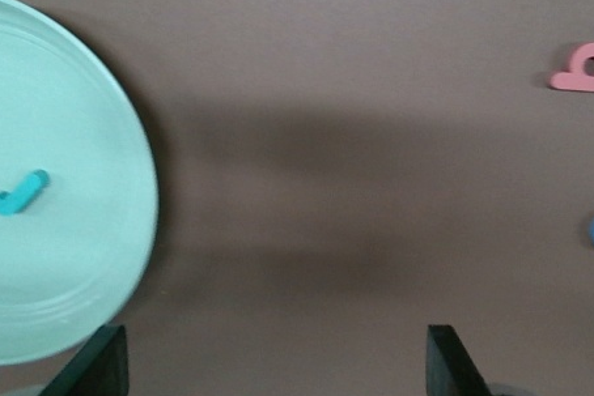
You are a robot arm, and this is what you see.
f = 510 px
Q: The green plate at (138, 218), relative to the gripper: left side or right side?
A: Left.
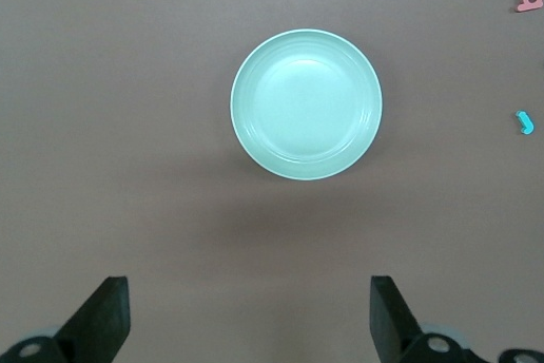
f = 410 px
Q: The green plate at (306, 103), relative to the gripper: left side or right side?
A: Right.
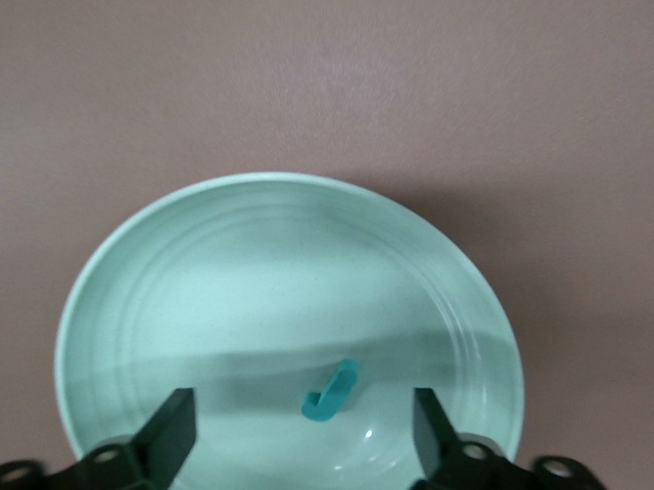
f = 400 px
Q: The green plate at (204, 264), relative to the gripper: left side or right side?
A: Left.
